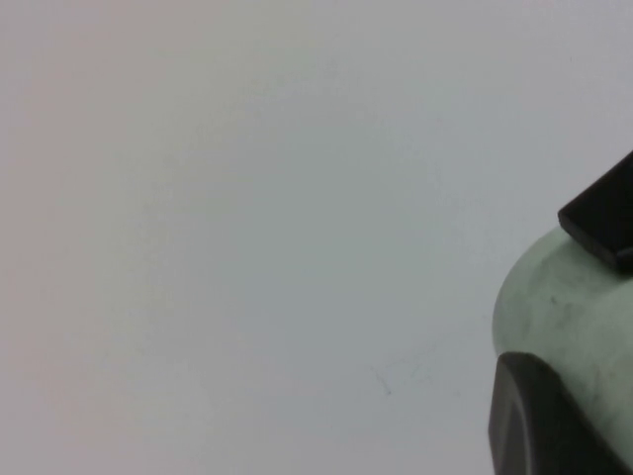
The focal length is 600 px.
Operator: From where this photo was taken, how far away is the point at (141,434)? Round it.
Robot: 20 inches
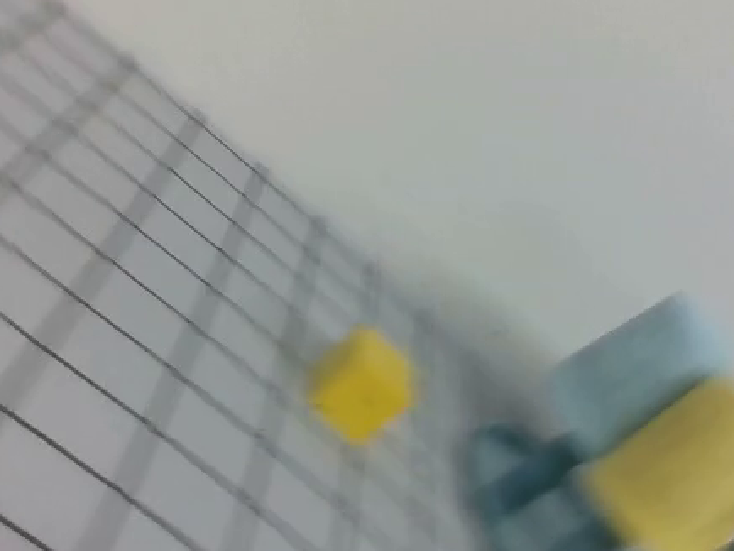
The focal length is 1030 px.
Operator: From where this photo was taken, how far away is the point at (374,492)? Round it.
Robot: 19 inches
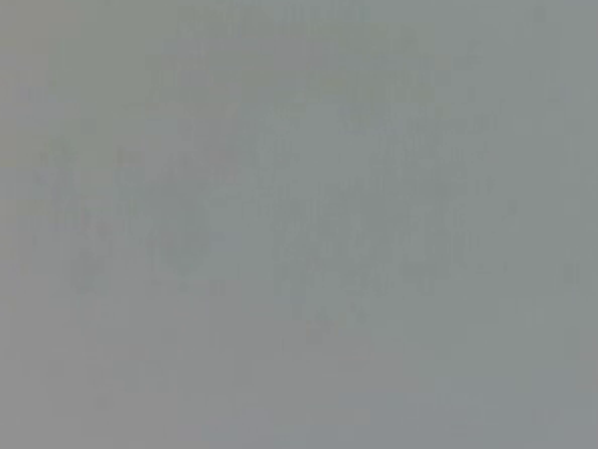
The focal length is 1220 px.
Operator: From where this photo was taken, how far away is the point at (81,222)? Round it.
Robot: 16 inches
